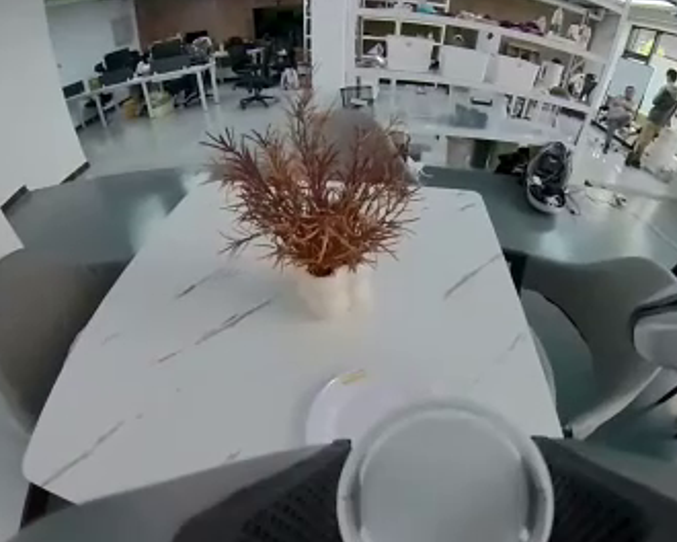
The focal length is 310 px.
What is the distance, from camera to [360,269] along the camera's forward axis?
40.4 cm

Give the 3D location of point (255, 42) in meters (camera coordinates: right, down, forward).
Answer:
(-1.548, -3.670, 4.658)

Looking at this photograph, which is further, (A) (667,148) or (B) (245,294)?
(A) (667,148)

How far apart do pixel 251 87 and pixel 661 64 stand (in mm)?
6437

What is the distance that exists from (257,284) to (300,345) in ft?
0.46

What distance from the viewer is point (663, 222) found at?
1.86 meters

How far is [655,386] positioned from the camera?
0.86 m

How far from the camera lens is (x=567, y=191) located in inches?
82.68

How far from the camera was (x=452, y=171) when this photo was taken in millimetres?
2455

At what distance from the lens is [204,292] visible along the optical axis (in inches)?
19.69

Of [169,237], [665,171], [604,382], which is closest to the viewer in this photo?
[604,382]

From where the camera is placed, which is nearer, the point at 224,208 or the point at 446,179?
the point at 224,208

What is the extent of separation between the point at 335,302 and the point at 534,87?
249.0 centimetres

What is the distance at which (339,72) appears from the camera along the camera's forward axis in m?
1.96

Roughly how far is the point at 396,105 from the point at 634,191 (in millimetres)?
2675

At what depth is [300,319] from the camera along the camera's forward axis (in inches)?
17.36

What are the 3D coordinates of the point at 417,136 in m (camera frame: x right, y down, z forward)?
(0.606, -1.131, 2.432)
